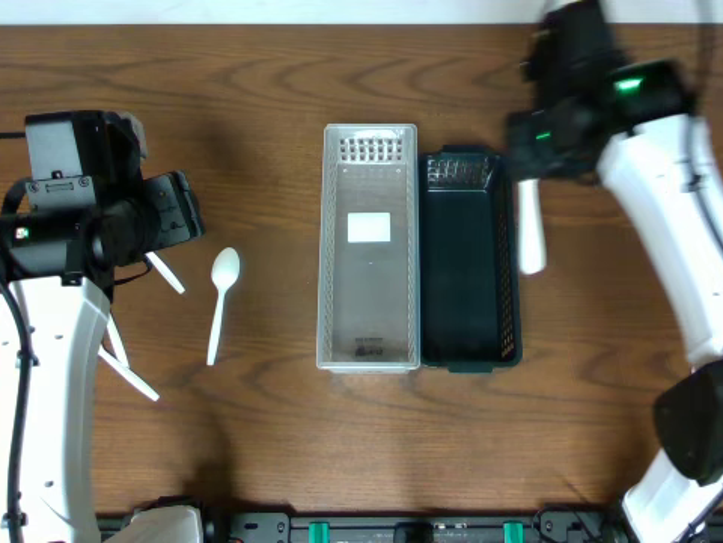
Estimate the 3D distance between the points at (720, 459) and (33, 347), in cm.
46.4
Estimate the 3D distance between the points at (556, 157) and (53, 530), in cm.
51.2
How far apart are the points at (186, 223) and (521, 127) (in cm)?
34.5
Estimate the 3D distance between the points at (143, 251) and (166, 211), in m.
0.045
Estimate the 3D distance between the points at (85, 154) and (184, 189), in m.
0.140
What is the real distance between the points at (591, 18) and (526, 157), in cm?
15.7
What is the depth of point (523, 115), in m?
0.697
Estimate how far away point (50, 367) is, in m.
0.434
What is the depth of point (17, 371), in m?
0.431
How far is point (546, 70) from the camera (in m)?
0.613
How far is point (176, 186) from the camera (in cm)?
64.6
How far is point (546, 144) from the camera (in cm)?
65.6
